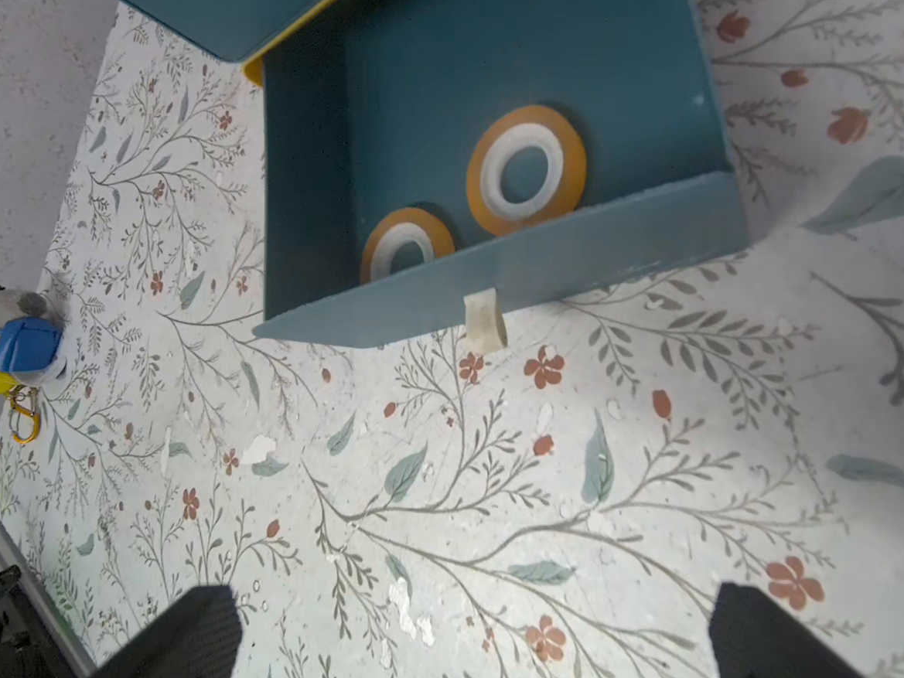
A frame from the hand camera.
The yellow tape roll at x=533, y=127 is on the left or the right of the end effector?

right

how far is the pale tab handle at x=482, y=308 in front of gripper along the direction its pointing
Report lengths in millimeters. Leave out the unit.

112

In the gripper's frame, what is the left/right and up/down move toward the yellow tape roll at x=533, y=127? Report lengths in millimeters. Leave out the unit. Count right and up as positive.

24, 58

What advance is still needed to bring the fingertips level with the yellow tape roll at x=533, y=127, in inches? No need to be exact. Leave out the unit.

7

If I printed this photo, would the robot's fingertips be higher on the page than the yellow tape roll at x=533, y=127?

no

